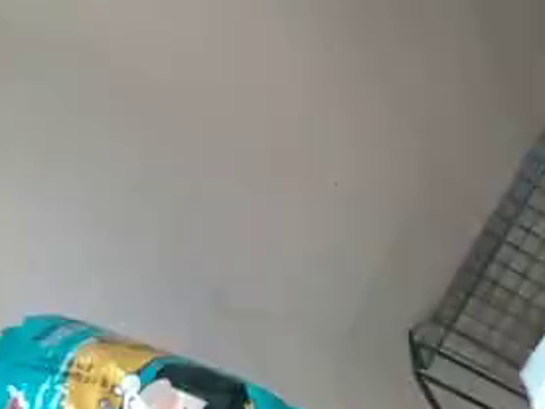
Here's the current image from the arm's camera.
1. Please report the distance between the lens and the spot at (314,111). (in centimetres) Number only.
46.8
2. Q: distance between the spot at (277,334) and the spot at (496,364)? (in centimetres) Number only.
14.3
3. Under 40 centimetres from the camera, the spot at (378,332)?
No.
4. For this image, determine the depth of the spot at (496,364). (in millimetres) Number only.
479
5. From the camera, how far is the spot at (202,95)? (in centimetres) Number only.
47.5
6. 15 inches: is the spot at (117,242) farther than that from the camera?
Yes.
